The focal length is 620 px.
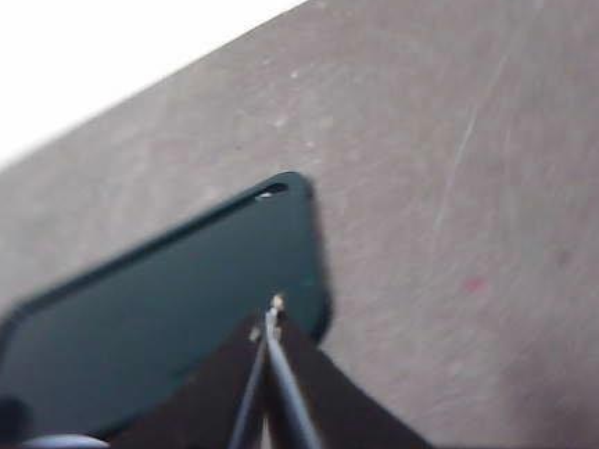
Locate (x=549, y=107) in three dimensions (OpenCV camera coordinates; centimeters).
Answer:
(14.2, -6.7, 36.5)

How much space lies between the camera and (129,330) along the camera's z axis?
0.378 m

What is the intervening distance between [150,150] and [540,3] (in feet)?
1.209

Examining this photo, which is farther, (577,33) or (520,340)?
(577,33)

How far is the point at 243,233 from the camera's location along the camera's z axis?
0.406m

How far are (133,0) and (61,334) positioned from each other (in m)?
0.474

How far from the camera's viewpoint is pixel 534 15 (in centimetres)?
45.5

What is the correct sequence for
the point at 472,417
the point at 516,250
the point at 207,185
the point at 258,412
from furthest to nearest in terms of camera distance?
the point at 207,185 → the point at 516,250 → the point at 472,417 → the point at 258,412

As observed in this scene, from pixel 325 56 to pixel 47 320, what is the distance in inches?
13.28

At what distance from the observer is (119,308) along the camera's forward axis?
40.2 cm

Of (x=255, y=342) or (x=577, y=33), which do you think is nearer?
(x=255, y=342)

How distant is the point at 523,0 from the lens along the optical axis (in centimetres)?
48.0

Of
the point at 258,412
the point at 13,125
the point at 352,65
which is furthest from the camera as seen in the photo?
the point at 13,125

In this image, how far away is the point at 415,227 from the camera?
0.340 meters

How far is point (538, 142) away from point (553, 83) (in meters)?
0.056

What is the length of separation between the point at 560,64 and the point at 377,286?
0.192 meters

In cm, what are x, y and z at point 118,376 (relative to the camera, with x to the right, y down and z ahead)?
(-10.1, 8.5, 34.7)

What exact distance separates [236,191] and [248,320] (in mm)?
345

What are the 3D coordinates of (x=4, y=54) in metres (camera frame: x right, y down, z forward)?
(-0.371, -0.214, 0.766)

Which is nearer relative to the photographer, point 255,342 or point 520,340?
point 255,342

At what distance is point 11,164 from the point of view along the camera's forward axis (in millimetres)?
820

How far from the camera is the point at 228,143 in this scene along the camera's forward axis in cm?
53.8

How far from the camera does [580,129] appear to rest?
33.9 cm
